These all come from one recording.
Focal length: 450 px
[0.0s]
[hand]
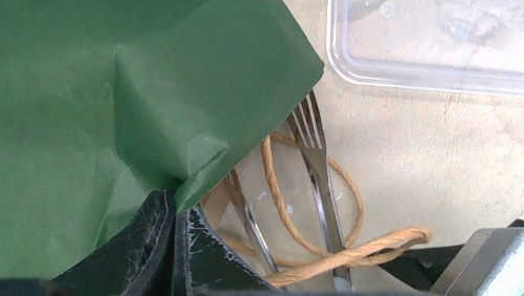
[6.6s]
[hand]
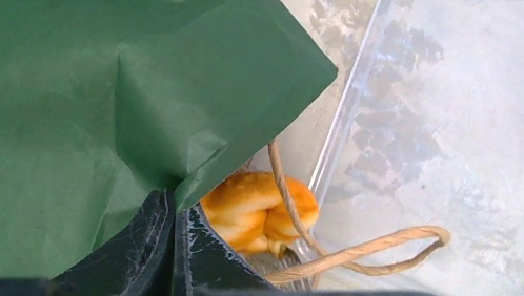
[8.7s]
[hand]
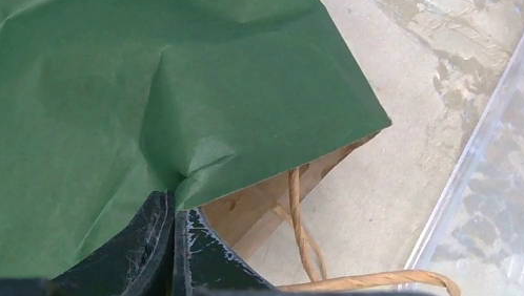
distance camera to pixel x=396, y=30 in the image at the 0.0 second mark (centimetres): 34
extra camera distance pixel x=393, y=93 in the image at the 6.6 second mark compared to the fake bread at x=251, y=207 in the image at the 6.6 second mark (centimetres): 10
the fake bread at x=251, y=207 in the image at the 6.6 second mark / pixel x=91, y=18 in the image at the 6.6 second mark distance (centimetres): 15
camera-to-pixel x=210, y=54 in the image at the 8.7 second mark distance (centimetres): 22
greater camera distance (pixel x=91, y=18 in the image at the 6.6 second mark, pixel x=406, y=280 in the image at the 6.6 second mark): pixel x=406, y=280 in the image at the 6.6 second mark
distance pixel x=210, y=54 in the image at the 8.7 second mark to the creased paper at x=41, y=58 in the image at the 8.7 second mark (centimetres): 10
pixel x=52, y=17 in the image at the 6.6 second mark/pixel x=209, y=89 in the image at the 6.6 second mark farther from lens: pixel x=52, y=17 in the image at the 6.6 second mark
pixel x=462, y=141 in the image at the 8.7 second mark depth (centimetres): 39
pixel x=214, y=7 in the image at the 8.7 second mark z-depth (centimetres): 26
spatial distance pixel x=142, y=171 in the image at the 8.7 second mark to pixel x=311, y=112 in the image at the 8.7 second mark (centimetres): 9
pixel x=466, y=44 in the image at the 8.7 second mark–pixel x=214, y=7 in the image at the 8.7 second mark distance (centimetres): 24
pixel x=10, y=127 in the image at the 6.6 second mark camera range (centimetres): 25
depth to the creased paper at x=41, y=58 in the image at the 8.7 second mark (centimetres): 24
